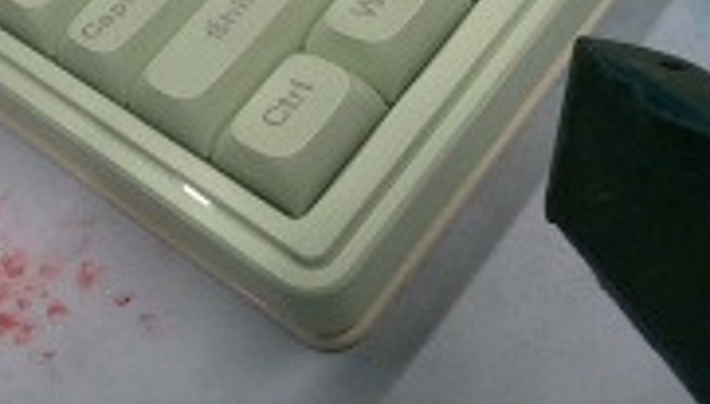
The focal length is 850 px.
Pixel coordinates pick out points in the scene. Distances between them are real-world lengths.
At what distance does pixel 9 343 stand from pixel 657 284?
0.108 metres

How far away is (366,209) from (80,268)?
0.193ft

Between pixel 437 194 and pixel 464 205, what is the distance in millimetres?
13

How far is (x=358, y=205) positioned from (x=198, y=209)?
2.5 centimetres

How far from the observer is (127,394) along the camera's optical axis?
140mm

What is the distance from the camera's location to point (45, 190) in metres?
0.161

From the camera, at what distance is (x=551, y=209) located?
11.2 cm

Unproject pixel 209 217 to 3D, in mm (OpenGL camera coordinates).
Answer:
(-22, -2, -129)

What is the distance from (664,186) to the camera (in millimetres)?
92

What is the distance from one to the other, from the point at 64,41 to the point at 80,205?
0.034m

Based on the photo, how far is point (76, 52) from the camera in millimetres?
138

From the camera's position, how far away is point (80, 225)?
156 millimetres

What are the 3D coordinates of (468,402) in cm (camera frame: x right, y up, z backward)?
(1.6, -2.9, -13.2)

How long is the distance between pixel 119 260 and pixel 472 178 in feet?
0.209

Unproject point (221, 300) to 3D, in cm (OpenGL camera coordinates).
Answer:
(-2.3, -1.7, -14.5)

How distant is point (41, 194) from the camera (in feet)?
0.528

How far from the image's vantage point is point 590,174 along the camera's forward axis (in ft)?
0.339

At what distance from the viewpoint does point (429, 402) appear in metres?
0.133
